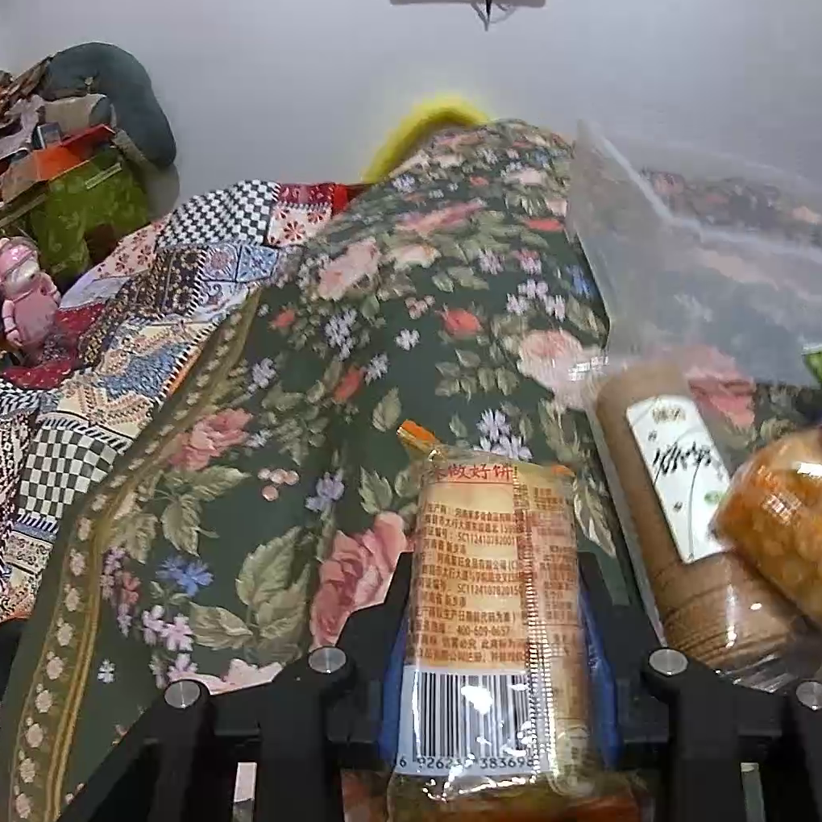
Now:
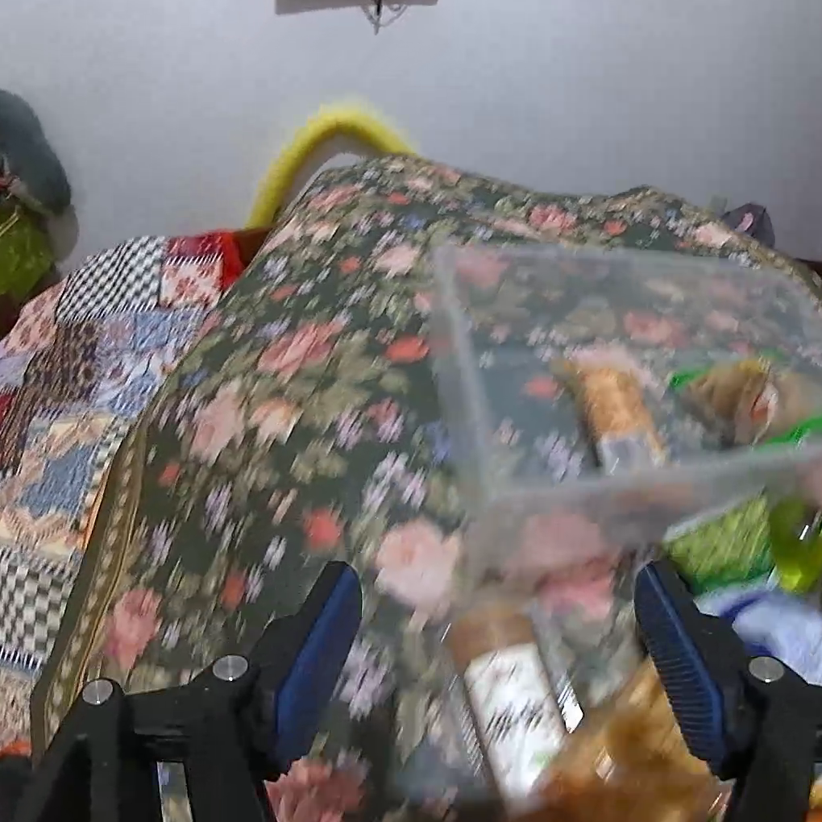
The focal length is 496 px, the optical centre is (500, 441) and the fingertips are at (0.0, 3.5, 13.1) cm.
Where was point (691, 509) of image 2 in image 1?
out of view
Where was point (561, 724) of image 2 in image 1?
[730, 475]
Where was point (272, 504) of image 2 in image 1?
[408, 305]
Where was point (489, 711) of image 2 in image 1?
[653, 447]
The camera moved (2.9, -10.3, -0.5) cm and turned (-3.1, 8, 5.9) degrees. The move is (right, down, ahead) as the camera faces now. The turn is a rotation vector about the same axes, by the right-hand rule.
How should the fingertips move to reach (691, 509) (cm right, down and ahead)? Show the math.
Same point in image 1: out of view, so can't triangulate
Estimated depth ≈ 20.3 cm
Right of the camera ≈ 8.3 cm
Down from the camera ≈ 3.0 cm
From the fingertips = (right, down, depth) − fingertips = (8.3, 3.0, 20.3) − (0.0, 3.5, 13.1) = (8.3, -0.5, 7.2) cm
If I closed now, would that point be between the fingertips? no
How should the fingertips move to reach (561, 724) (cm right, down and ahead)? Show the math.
Same point in image 1: (730, 475)
Lens distortion: too large to triangulate
Estimated depth ≈ 15.3 cm
Right of the camera ≈ 2.1 cm
Down from the camera ≈ 10.0 cm
From the fingertips = (right, down, depth) − fingertips = (2.1, 10.0, 15.3) − (0.0, 3.5, 13.1) = (2.1, 6.5, 2.2) cm
If I closed now, would that point be between the fingertips? no
